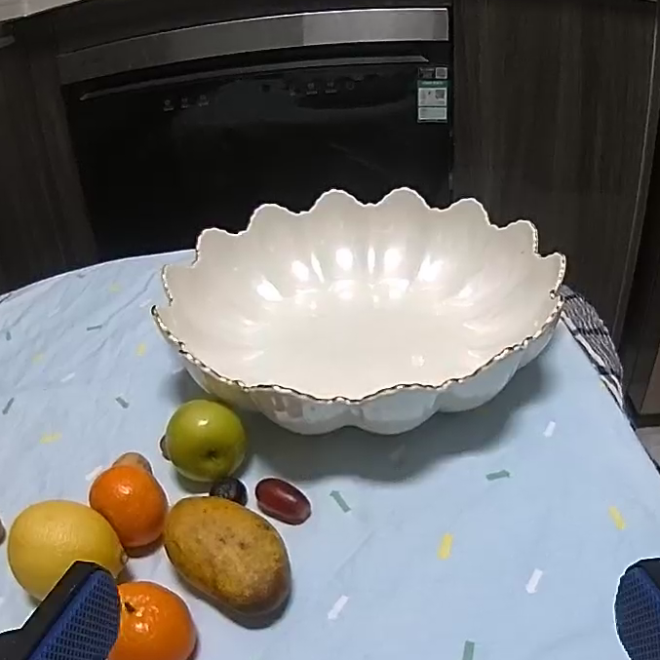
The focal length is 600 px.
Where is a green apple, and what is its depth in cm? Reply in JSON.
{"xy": [206, 439], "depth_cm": 32.9}
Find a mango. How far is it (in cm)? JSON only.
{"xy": [226, 557], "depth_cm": 26.8}
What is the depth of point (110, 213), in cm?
89.9
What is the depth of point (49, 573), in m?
0.25
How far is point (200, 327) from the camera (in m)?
0.42
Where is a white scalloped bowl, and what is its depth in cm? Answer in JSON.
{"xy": [361, 313], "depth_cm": 47.8}
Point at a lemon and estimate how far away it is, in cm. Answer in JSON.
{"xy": [59, 548], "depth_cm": 25.8}
